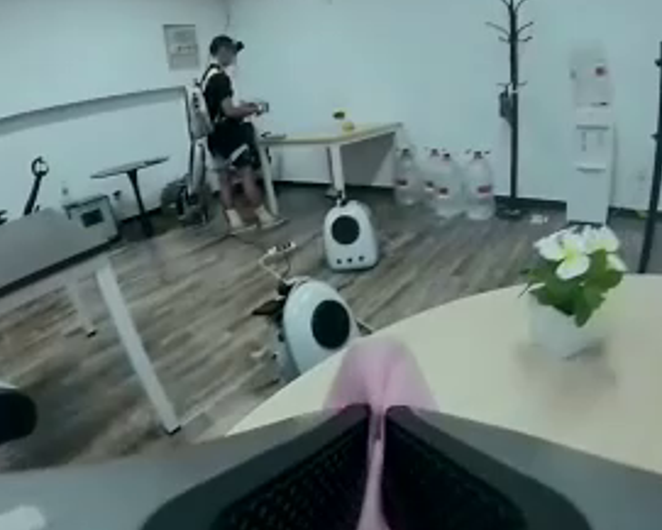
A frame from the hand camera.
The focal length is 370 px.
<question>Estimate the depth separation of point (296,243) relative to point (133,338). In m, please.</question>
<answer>About 1.68 m.</answer>
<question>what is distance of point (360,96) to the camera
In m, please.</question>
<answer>About 3.39 m.</answer>
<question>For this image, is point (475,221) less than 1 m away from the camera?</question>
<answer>No.</answer>
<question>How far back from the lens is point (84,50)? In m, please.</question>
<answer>About 3.22 m.</answer>
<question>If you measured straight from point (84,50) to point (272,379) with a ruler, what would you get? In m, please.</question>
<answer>About 3.98 m.</answer>
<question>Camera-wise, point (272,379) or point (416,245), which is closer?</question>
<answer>Point (272,379).</answer>
